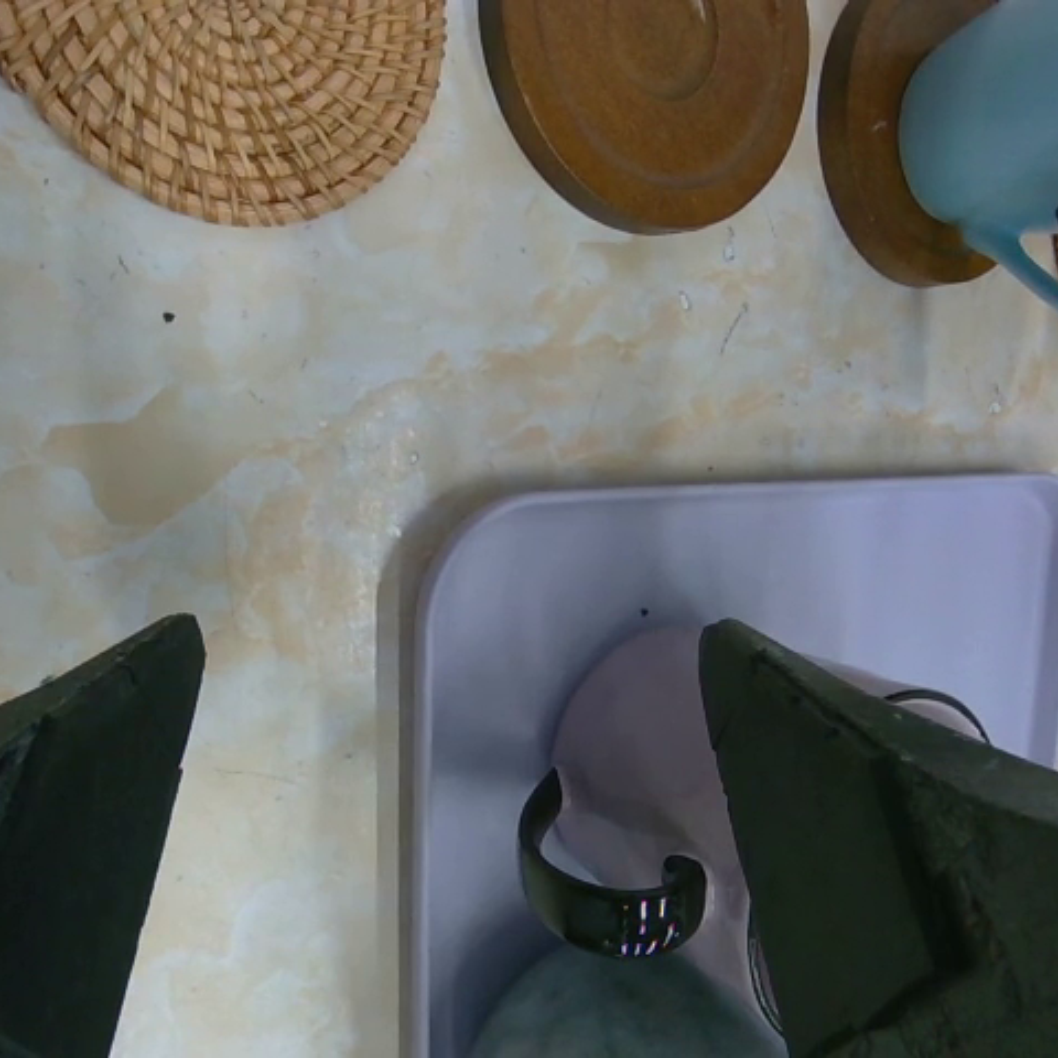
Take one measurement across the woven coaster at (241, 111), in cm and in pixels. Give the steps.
Physical size: about 8.8 cm
Edges: (40, 112), (426, 112)
Size in the image = 426 - 40 = 386 px
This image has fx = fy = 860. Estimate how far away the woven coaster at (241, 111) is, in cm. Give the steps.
Distance = focal length * physical size / size in the image = 860 * 8.8 / 386 = 19.6 cm
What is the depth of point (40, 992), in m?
0.09
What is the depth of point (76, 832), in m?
0.10
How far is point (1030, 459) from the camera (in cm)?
35.6
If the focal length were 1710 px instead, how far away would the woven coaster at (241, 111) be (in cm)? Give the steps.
Distance = focal length * physical size / size in the image = 1710 * 8.8 / 386 = 39.0 cm
